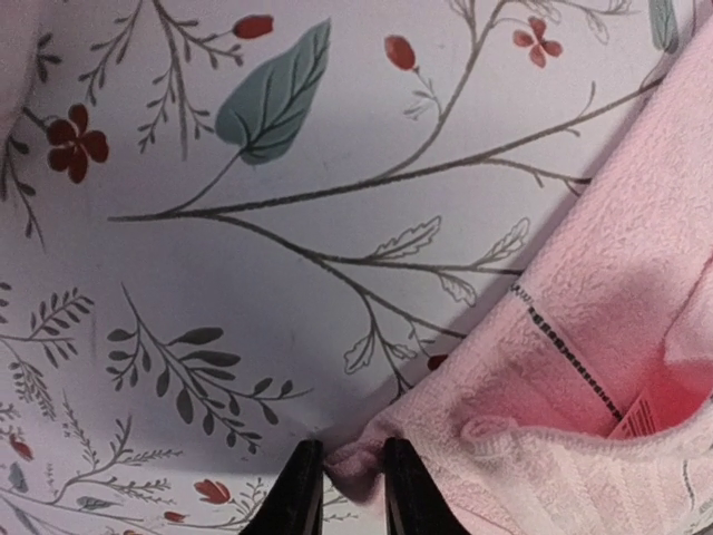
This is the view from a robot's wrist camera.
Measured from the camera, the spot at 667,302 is 3.3 in away.
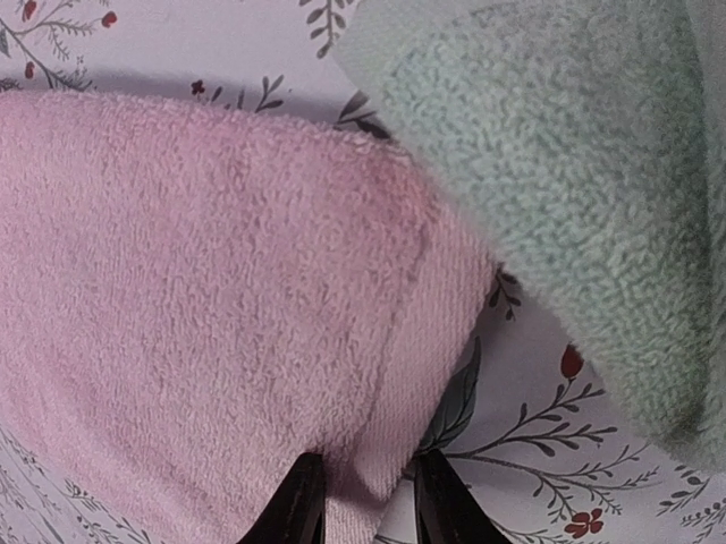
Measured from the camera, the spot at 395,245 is 3.0 in away.
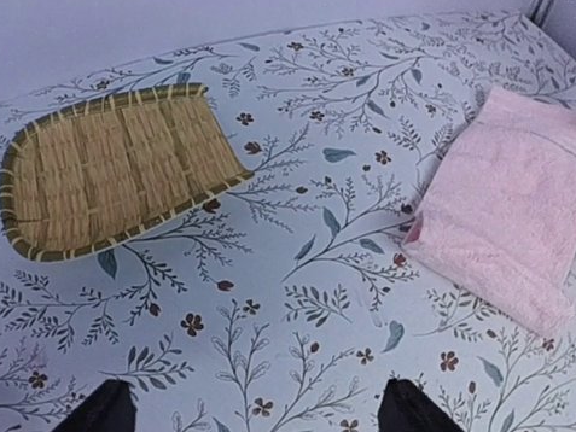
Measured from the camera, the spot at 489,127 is 16.0 in away.
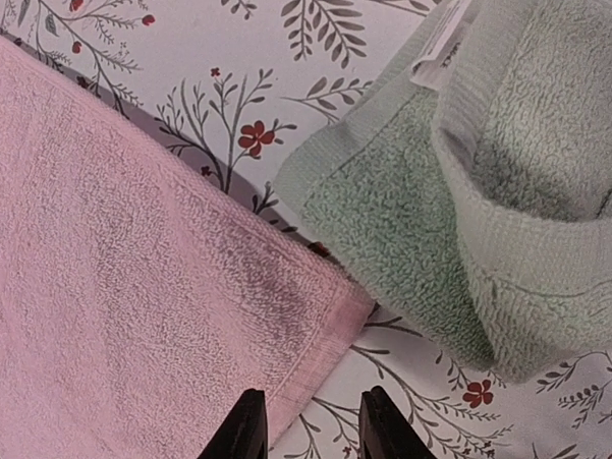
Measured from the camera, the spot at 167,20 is 4.9 in away.
